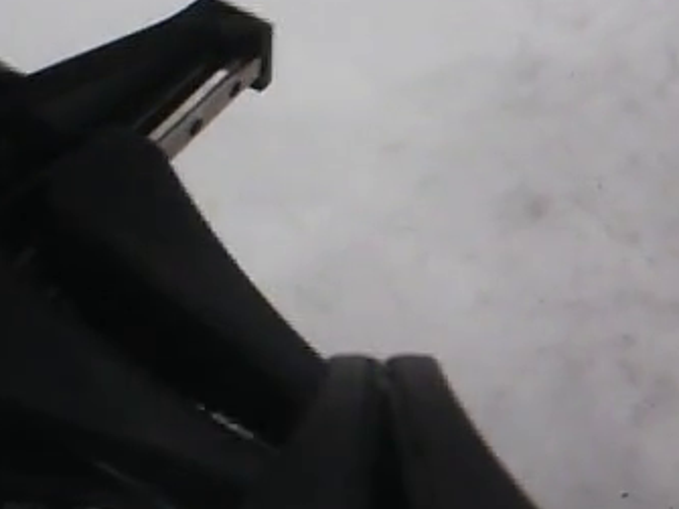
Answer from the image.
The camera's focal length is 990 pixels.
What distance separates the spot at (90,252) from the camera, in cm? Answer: The spot at (90,252) has a depth from the camera of 17.4 centimetres.
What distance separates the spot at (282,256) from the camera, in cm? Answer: The spot at (282,256) has a depth from the camera of 44.7 centimetres.
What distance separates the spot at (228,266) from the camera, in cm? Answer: The spot at (228,266) has a depth from the camera of 18.0 centimetres.
